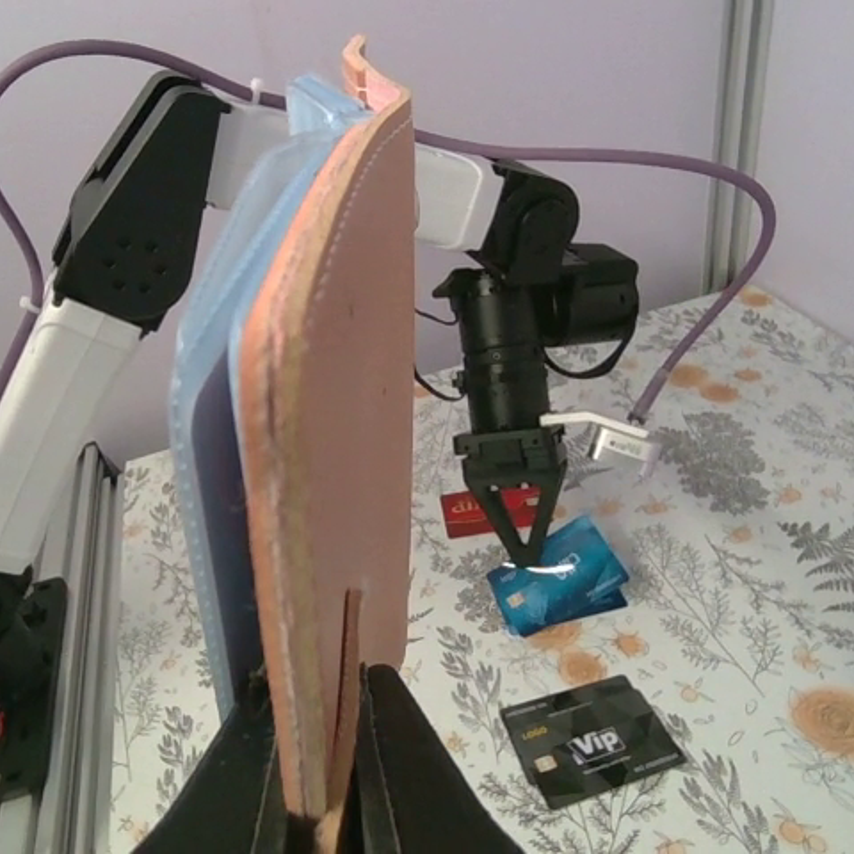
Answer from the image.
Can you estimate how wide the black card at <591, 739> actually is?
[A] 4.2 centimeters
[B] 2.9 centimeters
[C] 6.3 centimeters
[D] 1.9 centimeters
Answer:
C
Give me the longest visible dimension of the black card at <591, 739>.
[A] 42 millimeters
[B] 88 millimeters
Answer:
B
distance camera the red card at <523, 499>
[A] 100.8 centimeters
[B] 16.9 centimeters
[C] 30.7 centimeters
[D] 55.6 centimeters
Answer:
D
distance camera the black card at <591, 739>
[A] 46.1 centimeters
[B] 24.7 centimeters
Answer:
A
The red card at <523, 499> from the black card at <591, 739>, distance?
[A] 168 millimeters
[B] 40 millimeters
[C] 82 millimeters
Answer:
A
